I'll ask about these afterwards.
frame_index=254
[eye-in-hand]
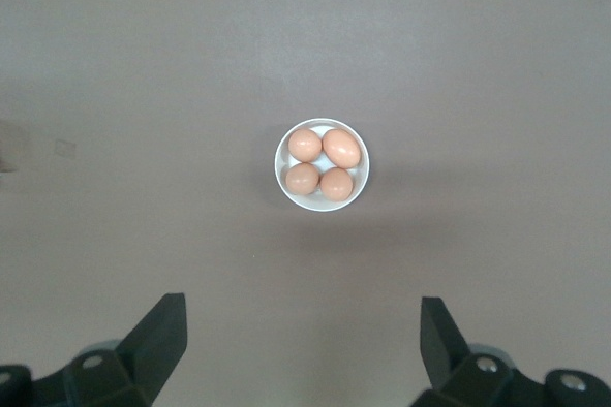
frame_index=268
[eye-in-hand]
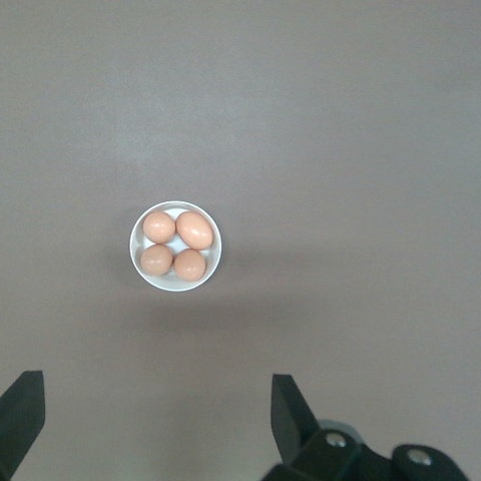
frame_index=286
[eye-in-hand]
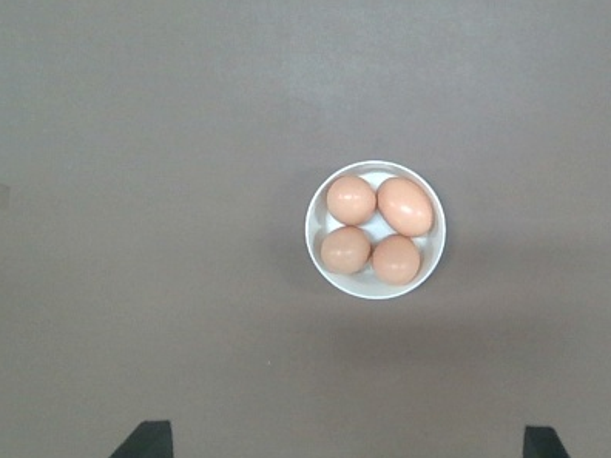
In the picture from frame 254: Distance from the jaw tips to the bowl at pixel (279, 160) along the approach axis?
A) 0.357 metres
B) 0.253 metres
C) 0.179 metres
A
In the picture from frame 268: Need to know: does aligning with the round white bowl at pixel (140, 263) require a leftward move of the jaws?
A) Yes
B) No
A
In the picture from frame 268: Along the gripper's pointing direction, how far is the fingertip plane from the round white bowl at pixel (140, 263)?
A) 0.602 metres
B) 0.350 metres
B
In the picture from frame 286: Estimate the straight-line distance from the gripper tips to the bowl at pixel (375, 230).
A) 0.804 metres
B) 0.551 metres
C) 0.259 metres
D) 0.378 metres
D
